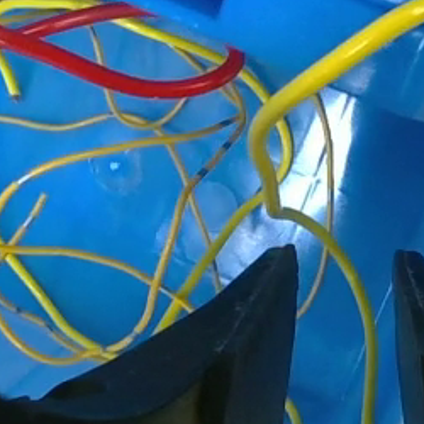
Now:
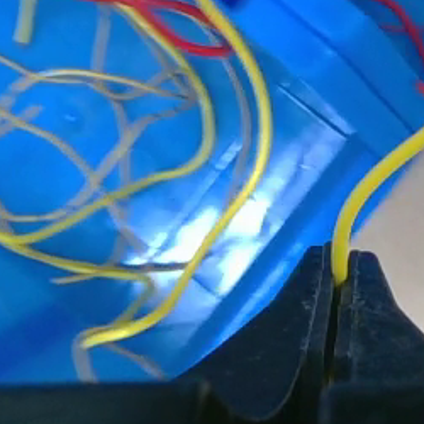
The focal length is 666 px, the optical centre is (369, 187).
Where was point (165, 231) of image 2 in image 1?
hidden
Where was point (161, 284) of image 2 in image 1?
hidden
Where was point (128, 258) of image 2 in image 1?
hidden
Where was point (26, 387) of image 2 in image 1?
on the gripper
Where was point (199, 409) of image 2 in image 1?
on the gripper
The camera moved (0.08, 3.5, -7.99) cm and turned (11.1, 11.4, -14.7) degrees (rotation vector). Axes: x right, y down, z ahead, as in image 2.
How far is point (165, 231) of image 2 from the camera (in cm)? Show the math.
In image 1: hidden, so can't triangulate
Depth ≈ 27.2 cm
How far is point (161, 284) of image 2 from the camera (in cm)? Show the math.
In image 1: hidden, so can't triangulate
Depth ≈ 27.3 cm
